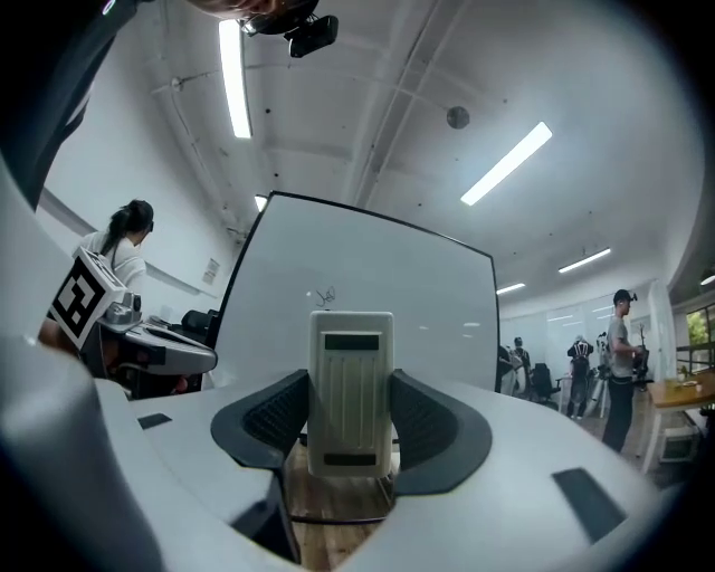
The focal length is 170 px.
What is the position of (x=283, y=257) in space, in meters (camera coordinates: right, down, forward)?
(-0.280, -0.108, 0.601)

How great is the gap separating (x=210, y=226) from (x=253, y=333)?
355.6 cm

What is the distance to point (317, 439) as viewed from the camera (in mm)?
78

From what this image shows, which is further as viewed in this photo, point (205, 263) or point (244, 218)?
point (244, 218)

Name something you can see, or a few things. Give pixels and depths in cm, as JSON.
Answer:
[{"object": "eraser", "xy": [352, 390], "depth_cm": 9.1}]

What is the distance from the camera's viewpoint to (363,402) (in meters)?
0.09

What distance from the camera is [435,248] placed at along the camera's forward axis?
77.5cm

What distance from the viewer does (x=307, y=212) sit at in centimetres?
68.5

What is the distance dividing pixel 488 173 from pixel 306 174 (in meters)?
2.64

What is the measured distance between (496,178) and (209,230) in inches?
184.27

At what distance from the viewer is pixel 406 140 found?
75.24 inches

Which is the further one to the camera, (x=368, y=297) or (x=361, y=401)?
(x=368, y=297)

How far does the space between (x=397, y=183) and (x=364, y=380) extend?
10.649 ft

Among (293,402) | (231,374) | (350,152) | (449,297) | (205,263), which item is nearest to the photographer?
(293,402)

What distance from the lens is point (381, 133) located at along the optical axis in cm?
170.4

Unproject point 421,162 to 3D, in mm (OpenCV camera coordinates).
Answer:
(1006, -1943, 2210)

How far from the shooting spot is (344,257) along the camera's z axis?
0.65m

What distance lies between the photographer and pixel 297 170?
236.4cm
